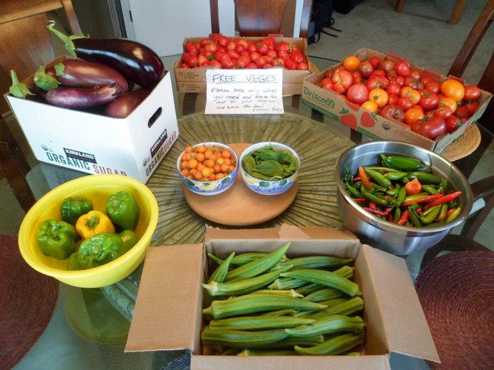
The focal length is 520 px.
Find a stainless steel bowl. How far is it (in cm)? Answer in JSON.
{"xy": [387, 229], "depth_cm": 93.1}
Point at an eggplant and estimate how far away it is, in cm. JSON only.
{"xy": [117, 56], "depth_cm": 114.1}
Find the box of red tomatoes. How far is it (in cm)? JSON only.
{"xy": [241, 59], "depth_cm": 152.6}
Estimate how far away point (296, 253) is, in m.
0.98
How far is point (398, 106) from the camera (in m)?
1.36
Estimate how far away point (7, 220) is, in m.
1.93
